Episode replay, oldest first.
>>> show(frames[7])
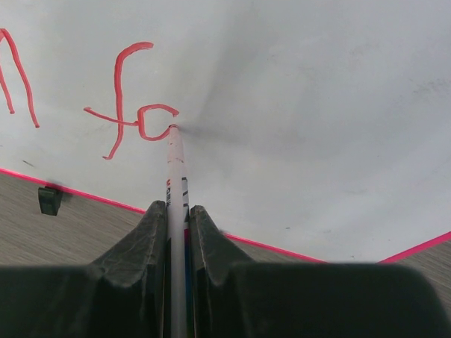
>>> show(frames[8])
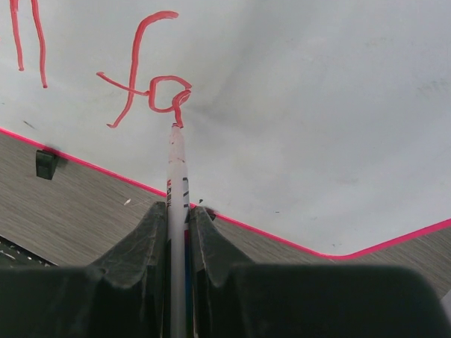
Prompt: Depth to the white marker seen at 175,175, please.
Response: The white marker seen at 175,175 sits about 5.6 inches away.

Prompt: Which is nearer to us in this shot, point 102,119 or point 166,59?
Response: Point 166,59 is nearer the lens.

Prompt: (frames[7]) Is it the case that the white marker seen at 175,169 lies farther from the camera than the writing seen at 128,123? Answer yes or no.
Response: no

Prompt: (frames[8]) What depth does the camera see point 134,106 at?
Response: Somewhere near 7.5 inches.

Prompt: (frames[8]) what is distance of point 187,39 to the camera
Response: Approximately 5.8 inches.

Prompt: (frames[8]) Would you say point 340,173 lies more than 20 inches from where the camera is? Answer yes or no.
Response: no

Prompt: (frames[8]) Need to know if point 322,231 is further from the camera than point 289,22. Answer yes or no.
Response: yes

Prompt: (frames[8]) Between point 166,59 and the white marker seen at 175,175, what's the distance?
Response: Around 2.4 inches, point to point.

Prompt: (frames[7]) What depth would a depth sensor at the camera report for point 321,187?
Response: It's 7.9 inches away.

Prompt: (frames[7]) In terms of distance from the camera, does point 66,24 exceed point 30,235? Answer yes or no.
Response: no

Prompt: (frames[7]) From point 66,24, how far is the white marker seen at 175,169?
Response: I'd say 3.1 inches.

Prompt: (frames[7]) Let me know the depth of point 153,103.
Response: It's roughly 6.4 inches from the lens.

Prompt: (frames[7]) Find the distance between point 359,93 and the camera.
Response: 5.6 inches.

